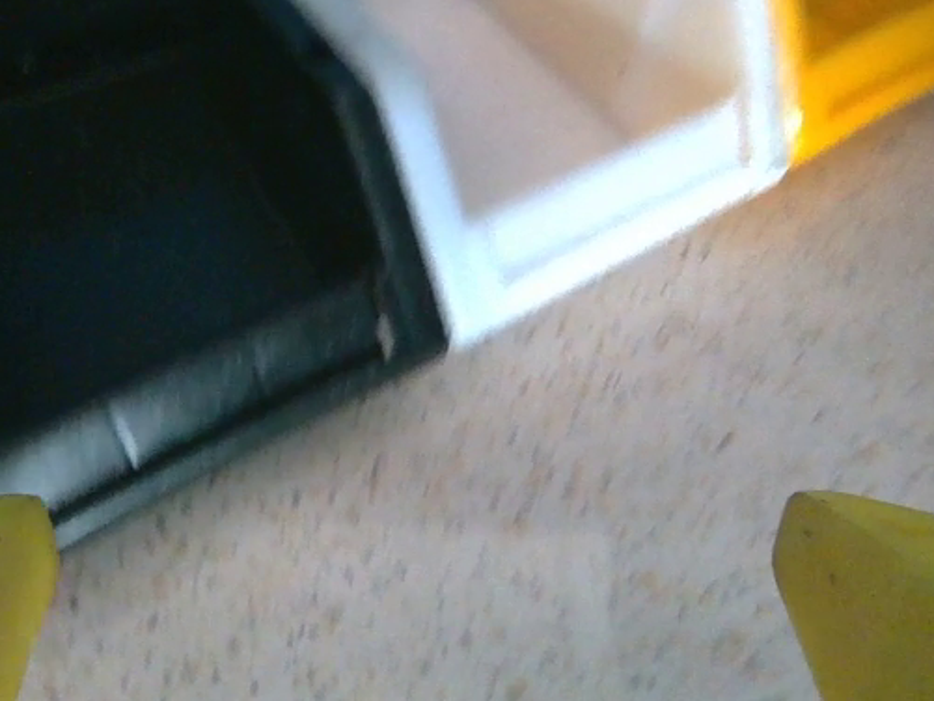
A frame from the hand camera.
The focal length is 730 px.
Mirror this picture across its vertical midline: is the black bin near (x=82, y=217) now left or right of centre?
Right
If a grasp were aimed at the exact centre of this view, on which side of the black bin near (x=82, y=217) would the gripper close, left or right?
Right
